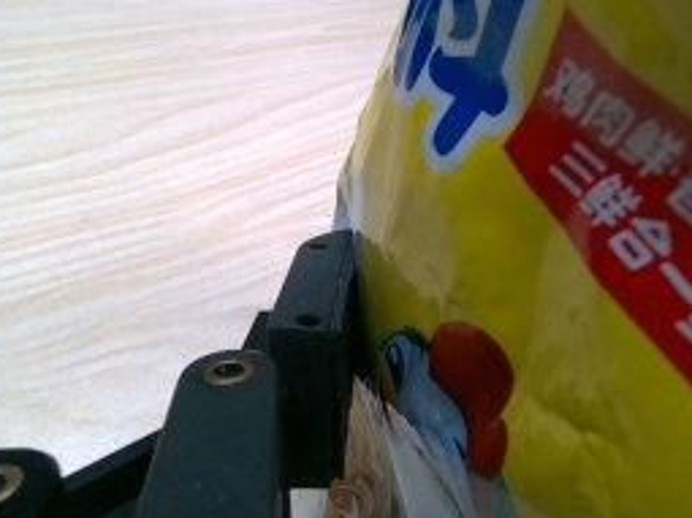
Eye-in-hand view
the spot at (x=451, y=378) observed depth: 2.7 inches
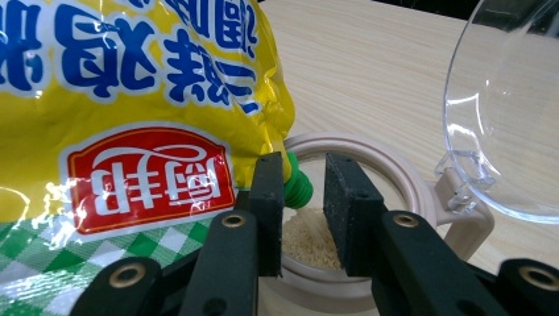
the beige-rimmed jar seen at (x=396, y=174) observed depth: 4.8 inches
